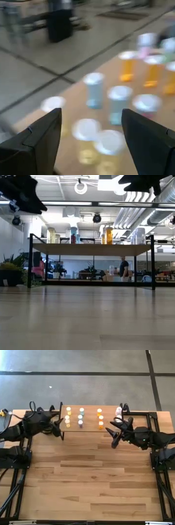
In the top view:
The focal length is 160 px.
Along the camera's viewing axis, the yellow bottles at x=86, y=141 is seven inches out.
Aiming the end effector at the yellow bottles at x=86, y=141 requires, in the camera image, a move down.
